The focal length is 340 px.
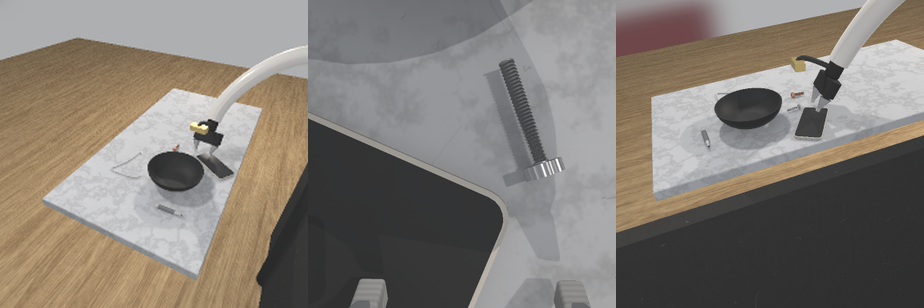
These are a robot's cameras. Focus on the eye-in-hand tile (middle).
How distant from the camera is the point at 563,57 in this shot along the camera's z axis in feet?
0.42

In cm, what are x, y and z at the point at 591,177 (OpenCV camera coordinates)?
(4.8, 0.9, 12.5)

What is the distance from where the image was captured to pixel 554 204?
126 millimetres

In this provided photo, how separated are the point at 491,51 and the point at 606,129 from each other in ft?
0.17

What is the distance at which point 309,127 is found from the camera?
0.13 m

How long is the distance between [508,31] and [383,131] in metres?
0.06

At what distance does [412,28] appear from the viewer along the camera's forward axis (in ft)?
0.44

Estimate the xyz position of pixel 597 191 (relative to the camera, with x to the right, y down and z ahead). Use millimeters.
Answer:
(50, 14, 125)

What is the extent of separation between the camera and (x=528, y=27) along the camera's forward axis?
0.13 metres

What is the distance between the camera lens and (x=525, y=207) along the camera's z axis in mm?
128

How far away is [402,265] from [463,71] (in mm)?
76

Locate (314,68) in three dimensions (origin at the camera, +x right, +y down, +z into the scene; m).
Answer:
(-0.059, -0.035, 0.139)

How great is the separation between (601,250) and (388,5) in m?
0.12

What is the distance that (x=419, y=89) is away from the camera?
134 mm

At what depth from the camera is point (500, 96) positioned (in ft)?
0.43

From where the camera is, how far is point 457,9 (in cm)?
13.4

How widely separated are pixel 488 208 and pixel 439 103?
4.5 centimetres
